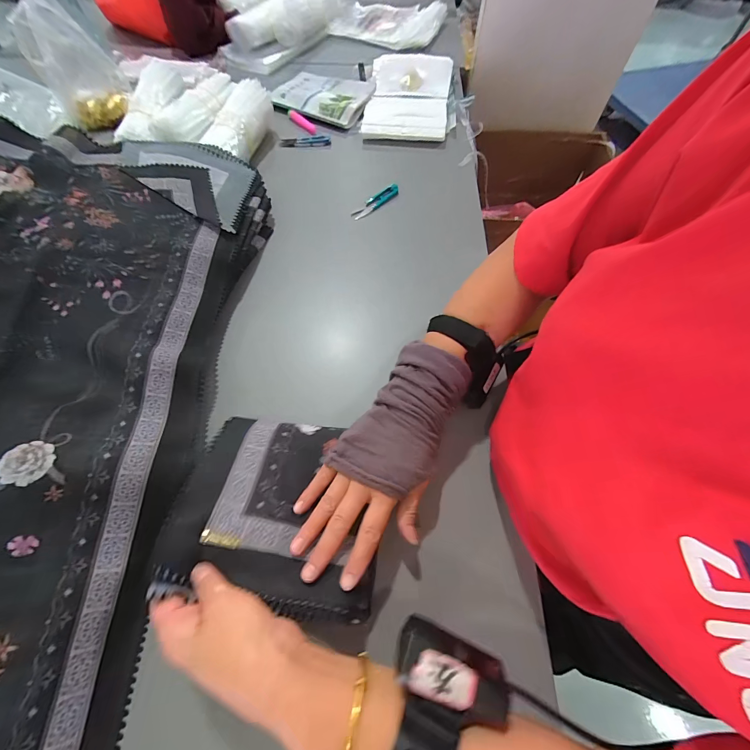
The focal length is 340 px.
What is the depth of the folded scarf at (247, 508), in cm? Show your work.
Edge pixels: (152, 560), (374, 560)
Actual size ≈ 21.8 cm
Size in the image = 374 − 152 = 222 px
Distance = focal length × actual size ÷ size in the image = 340 × 21.8 ÷ 222 = 33.4 cm
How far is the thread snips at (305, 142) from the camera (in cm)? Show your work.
Edge pixels: (279, 144), (331, 140)
Actual size ≈ 10.6 cm
Size in the image = √((331 − 279)² + (144 − 140)²) = 52 px
Distance = focal length × actual size ÷ size in the image = 340 × 10.6 ÷ 52 = 69.3 cm
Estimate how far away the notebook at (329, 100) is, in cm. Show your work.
Edge pixels: (271, 93), (366, 103)
Actual size ≈ 21.0 cm
Size in the image = √((366 − 271)² + (103 − 93)²) = 96 px
Distance = focal length × actual size ÷ size in the image = 340 × 21.0 ÷ 96 = 74.4 cm
